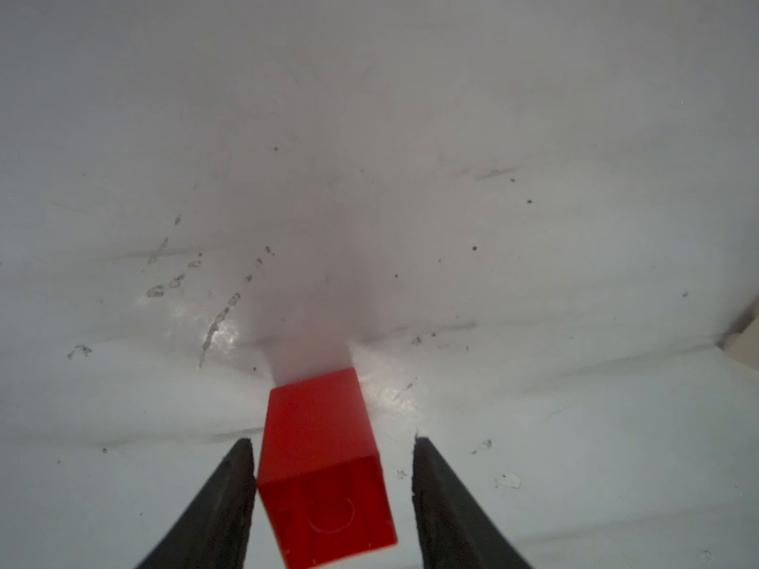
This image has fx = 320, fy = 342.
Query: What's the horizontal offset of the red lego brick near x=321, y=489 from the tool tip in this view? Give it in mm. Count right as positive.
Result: -4
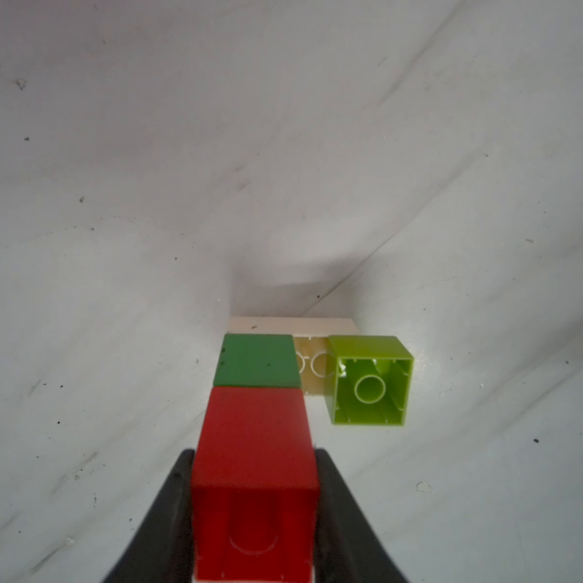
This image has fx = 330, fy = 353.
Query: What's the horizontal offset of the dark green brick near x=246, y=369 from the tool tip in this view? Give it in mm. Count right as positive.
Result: -4
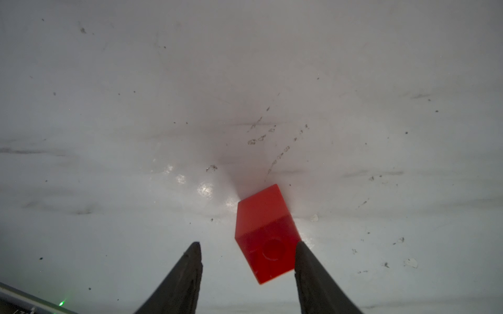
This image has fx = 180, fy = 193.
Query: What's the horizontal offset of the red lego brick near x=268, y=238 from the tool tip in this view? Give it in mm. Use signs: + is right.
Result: 10
